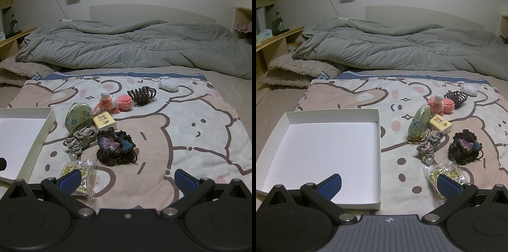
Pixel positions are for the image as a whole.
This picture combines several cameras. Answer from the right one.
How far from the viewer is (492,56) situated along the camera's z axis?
804 millimetres

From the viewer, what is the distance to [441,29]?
915 millimetres

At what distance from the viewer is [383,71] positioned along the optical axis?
2.492 ft

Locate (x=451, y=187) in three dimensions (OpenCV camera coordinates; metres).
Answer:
(0.057, 0.049, 0.101)

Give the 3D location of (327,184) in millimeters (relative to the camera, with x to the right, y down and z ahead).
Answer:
(-47, 48, 110)

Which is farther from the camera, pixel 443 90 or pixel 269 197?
pixel 443 90

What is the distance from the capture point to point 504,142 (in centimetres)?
36.1

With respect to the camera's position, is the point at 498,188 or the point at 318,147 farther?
the point at 318,147

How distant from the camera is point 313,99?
52.8 cm

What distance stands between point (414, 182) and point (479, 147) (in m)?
0.193

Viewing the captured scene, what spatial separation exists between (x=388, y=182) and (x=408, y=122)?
0.201m

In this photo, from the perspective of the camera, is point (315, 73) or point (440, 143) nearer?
point (440, 143)

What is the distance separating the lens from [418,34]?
3.049 feet

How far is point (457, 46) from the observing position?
79.2cm

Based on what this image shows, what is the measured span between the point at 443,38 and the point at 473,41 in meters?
0.282

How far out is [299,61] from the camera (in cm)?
61.9

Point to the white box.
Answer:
(377, 124)

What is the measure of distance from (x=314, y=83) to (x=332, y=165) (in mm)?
435
